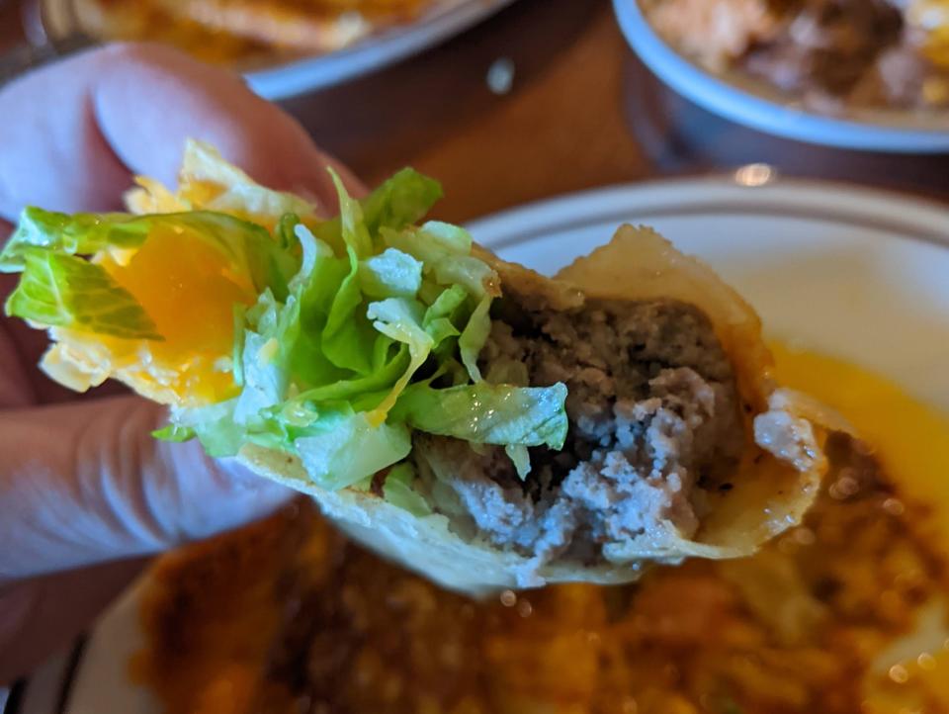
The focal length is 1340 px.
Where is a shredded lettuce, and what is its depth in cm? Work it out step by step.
Position in the image: (488, 413)
Edge pixels: (397, 407), (565, 417)
Size in the image = √((565 − 397)² + (417 − 407)²) = 168 px
Physical size ≈ 2.0 cm
Depth = focal length × physical size ÷ size in the image = 1340 × 2.0 ÷ 168 = 16.0 cm
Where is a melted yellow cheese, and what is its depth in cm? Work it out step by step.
Position in the image: (176, 315)
Edge pixels: (73, 387), (229, 268)
Size in the image = √((229 − 73)² + (387 − 268)²) = 196 px
Physical size ≈ 2.4 cm
Depth = focal length × physical size ÷ size in the image = 1340 × 2.4 ÷ 196 = 16.4 cm
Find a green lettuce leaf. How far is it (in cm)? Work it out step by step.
Position in the image: (76, 298)
Edge pixels: (21, 276), (159, 335)
Size in the image = √((159 − 21)² + (335 − 276)²) = 150 px
Physical size ≈ 1.8 cm
Depth = focal length × physical size ÷ size in the image = 1340 × 1.8 ÷ 150 = 16.1 cm
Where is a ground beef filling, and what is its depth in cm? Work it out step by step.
Position in the image: (613, 428)
Edge pixels: (479, 532), (714, 336)
Size in the image = √((714 − 479)² + (532 − 336)²) = 306 px
Physical size ≈ 3.8 cm
Depth = focal length × physical size ÷ size in the image = 1340 × 3.8 ÷ 306 = 16.6 cm
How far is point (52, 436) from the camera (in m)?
0.189
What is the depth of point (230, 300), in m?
0.165
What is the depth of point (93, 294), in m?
0.156
